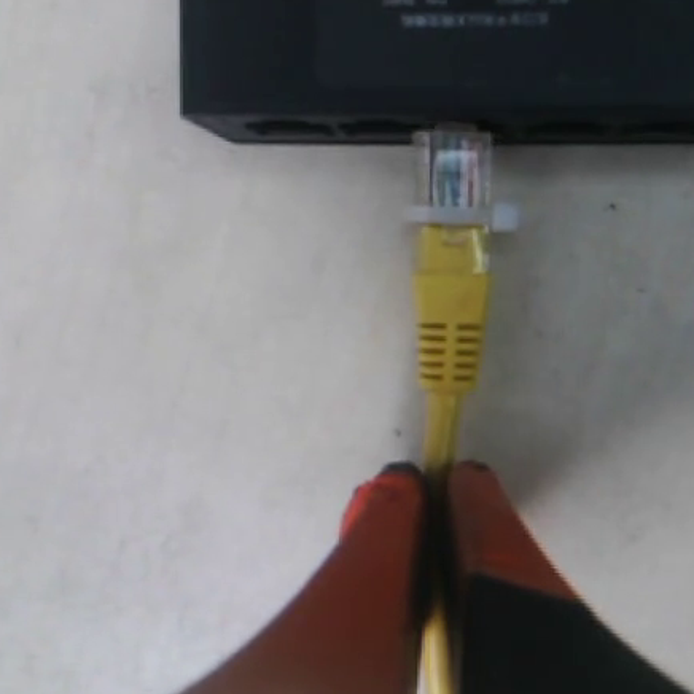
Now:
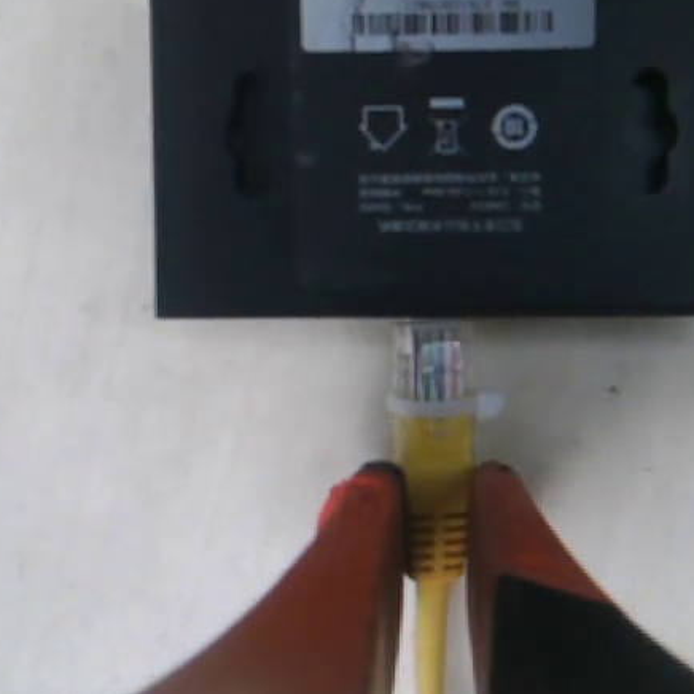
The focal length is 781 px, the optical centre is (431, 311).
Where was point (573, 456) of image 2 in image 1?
[577, 285]
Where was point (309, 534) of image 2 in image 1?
[301, 340]
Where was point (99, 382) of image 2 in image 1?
[103, 167]
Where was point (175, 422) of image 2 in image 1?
[176, 214]
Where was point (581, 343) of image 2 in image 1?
[598, 168]
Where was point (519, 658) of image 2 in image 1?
on the gripper
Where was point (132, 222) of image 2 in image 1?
[149, 4]
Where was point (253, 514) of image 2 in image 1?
[247, 315]
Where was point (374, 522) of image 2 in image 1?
on the gripper
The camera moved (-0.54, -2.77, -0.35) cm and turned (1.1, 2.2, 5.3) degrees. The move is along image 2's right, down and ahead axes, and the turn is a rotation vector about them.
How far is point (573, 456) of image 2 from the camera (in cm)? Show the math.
In image 1: (577, 285)
Lens distortion: small
Without the rotation = (577, 285) rotated by (-1.1, -2.2, -5.3) degrees = (544, 288)
Shift in y = 288 − 456 = -168 px
Pixels from centre = 288 − 311 = -23 px
Depth = (focal length × move down − pixels from centre × move ahead) ÷ shift = (781 × (-2.77) − (-23) × (-0.35)) ÷ (-168) = (-2163.37 − 8.05) ÷ (-168) = -2171.42 ÷ (-168) = 12.9 cm
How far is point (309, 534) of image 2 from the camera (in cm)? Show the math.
In image 1: (301, 340)
Lens distortion: small
Without the rotation = (301, 340) rotated by (-1.1, -2.2, -5.3) degrees = (274, 369)
Shift in y = 369 − 534 = -165 px
Pixels from centre = 369 − 311 = 58 px
Depth = (focal length × move down − pixels from centre × move ahead) ÷ shift = (781 × (-2.77) − 58 × (-0.35)) ÷ (-165) = (-2163.37 − (-20.3)) ÷ (-165) = -2143.07 ÷ (-165) = 13.0 cm
